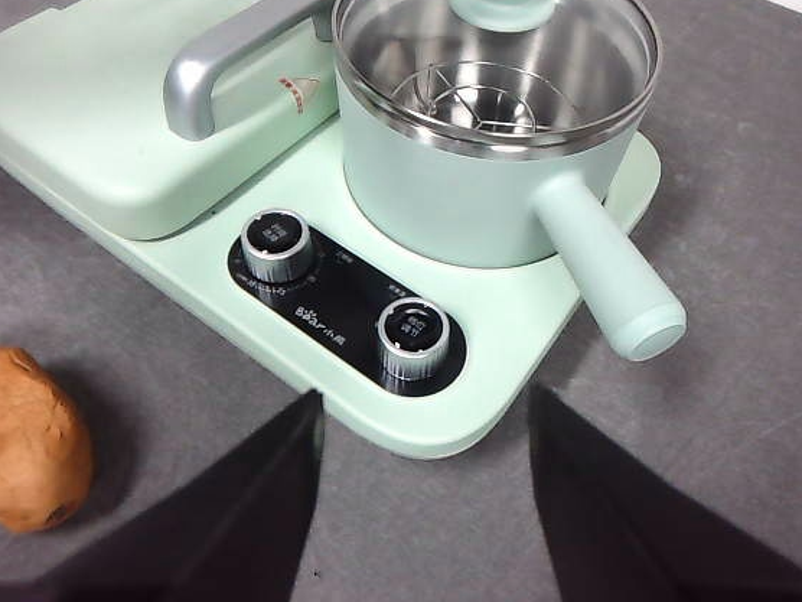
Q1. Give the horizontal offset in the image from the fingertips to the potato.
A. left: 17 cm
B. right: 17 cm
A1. A. left: 17 cm

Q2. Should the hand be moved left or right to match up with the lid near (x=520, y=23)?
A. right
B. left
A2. A. right

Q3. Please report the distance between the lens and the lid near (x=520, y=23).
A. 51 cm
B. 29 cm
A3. B. 29 cm

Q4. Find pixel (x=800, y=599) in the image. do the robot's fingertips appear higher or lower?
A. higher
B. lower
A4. A. higher

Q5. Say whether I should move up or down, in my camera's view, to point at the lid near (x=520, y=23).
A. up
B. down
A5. A. up

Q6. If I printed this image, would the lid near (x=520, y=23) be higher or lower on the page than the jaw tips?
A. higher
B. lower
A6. A. higher

